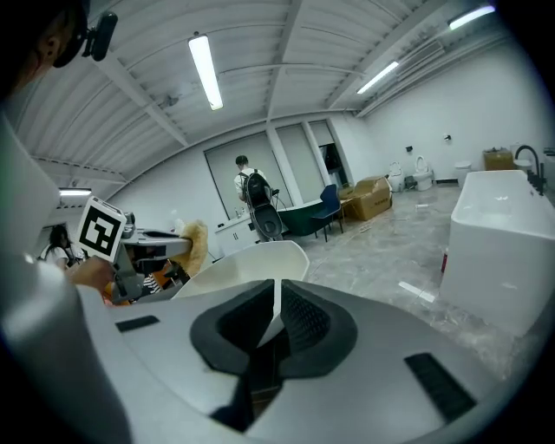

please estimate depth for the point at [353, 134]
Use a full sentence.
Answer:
The point at [353, 134] is at a depth of 315 cm.
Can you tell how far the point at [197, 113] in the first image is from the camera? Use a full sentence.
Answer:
Measured from the camera, the point at [197, 113] in the first image is 177 cm away.
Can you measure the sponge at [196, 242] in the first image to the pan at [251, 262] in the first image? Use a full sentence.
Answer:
distance from the sponge at [196, 242] in the first image to the pan at [251, 262] in the first image is roughly 20 cm
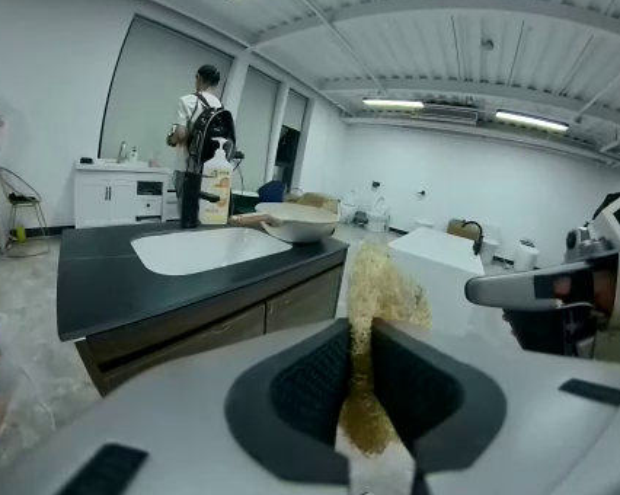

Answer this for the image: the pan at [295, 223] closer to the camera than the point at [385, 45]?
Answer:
yes
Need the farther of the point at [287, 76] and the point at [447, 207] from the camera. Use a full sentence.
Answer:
In this photo, of the point at [287, 76] and the point at [447, 207], the more distant one is the point at [447, 207].
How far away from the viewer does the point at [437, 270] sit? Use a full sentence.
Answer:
Looking through the camera, the point at [437, 270] is about 140 cm away.
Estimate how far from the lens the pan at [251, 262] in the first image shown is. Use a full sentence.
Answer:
The pan at [251, 262] in the first image shown lies at roughly 38 cm from the camera.
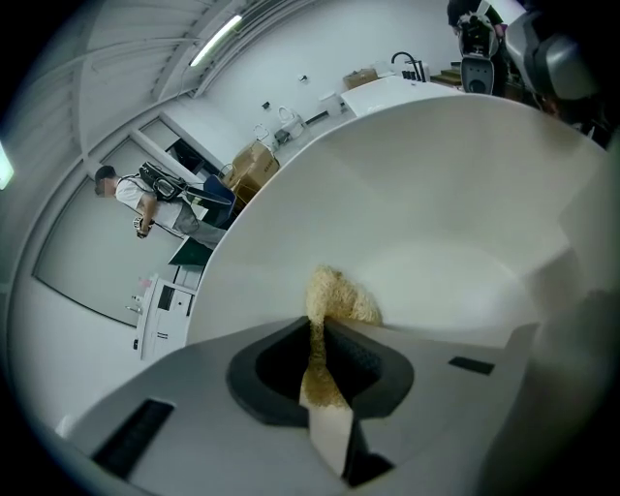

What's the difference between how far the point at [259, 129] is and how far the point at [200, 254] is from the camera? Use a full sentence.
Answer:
The point at [259, 129] sits deeper in the scene than the point at [200, 254], by 126 cm.
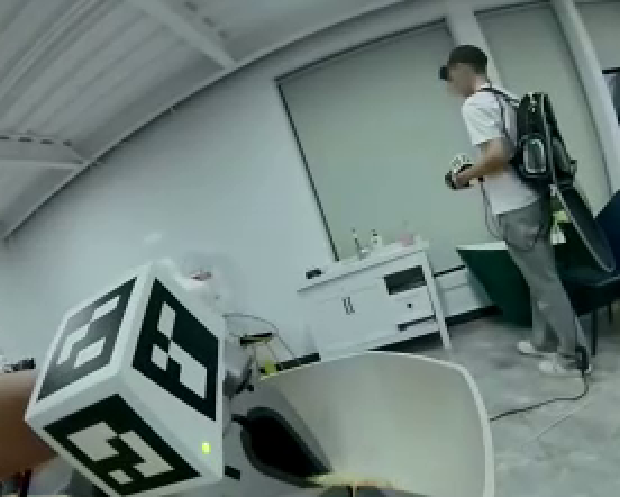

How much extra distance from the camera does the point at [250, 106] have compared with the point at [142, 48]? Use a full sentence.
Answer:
The point at [250, 106] sits deeper in the scene than the point at [142, 48], by 62 cm.
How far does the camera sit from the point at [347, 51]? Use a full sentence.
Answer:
The depth at the point at [347, 51] is 292 cm.
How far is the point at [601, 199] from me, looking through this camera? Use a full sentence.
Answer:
The range from the camera to the point at [601, 199] is 239 cm.
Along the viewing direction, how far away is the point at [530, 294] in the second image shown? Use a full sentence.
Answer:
The photo places the point at [530, 294] in the second image shown at a depth of 12 cm.
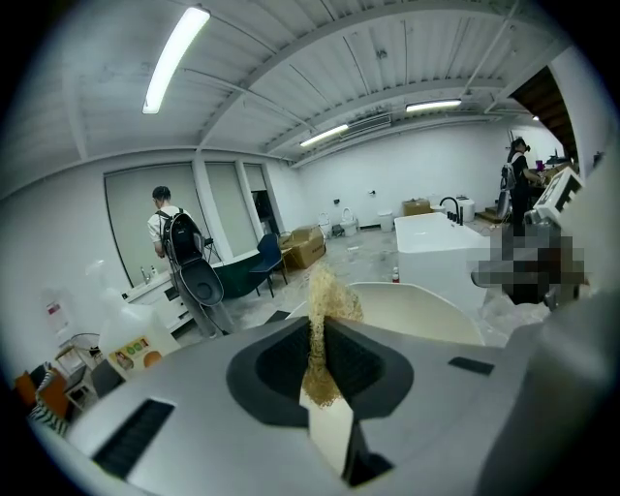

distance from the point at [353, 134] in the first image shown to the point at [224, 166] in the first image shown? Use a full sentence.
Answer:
The estimated distance from the point at [224, 166] in the first image shown to the point at [353, 134] in the first image shown is 372 cm.
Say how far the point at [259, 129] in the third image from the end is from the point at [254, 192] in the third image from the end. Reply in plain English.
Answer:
Straight-line distance, the point at [259, 129] in the third image from the end to the point at [254, 192] in the third image from the end: 225 cm.
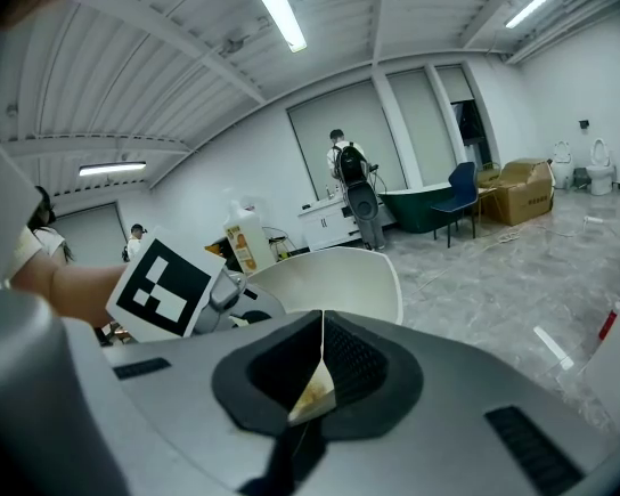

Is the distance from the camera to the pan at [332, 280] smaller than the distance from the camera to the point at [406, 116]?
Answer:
yes
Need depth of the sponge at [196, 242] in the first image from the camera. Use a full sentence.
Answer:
The camera's distance to the sponge at [196, 242] in the first image comes out to 23 cm.
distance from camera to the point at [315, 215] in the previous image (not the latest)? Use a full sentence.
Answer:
Seen from the camera, the point at [315, 215] in the previous image (not the latest) lies at a depth of 484 cm.
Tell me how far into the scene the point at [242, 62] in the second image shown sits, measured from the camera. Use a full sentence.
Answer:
Along the camera's viewing axis, the point at [242, 62] in the second image shown is 271 cm out.
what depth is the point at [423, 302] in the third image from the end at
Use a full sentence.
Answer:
The point at [423, 302] in the third image from the end appears at a camera distance of 231 cm.
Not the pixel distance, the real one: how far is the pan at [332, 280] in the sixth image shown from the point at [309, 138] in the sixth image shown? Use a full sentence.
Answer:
The vector from the pan at [332, 280] in the sixth image shown to the point at [309, 138] in the sixth image shown has a length of 298 cm.
